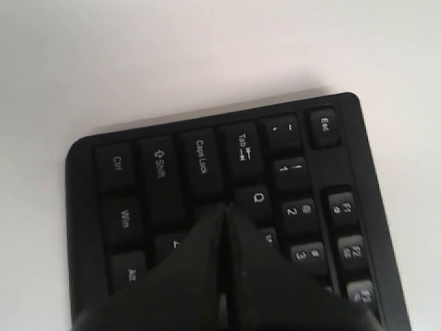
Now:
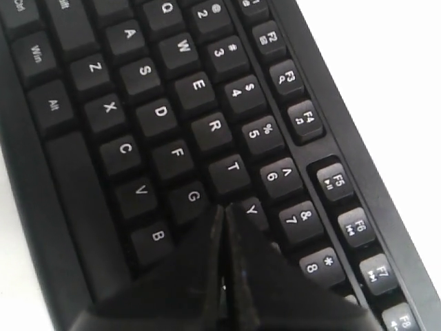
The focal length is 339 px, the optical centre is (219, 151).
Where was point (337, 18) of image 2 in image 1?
[417, 222]
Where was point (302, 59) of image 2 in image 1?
[383, 281]
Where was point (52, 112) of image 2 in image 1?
[129, 284]
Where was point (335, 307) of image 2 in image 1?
on the gripper
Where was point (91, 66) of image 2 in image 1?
[175, 244]
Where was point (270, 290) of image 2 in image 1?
on the gripper
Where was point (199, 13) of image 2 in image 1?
[289, 212]
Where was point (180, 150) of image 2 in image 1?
out of view
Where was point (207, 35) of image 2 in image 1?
[293, 236]
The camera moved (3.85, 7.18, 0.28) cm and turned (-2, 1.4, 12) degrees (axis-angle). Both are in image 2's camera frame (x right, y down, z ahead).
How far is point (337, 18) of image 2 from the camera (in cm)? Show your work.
Match in image 1: (417, 222)
Lens distortion: small
With the camera's turn undone = (417, 222) rotated by (2, -1.4, -12) degrees = (414, 168)
Shift in y = 168 - 18 = 150 px
Pixels from centre = 168 - 151 = 17 px
Depth = (focal length * move down - pixels from centre * move ahead) / shift = (339 * 7.18 - 17 * 0.28) / 150 = (2434.02 - 4.76) / 150 = 2429.26 / 150 = 16.2 cm
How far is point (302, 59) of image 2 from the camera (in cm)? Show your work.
Match in image 1: (383, 281)
Lens distortion: small
With the camera's turn undone = (383, 281) rotated by (2, -1.4, -12) degrees = (393, 231)
Shift in y = 231 - 59 = 172 px
Pixels from centre = 231 - 151 = 80 px
Depth = (focal length * move down - pixels from centre * move ahead) / shift = (339 * 7.18 - 80 * 0.28) / 172 = (2434.02 - 22.4) / 172 = 2411.62 / 172 = 14.0 cm
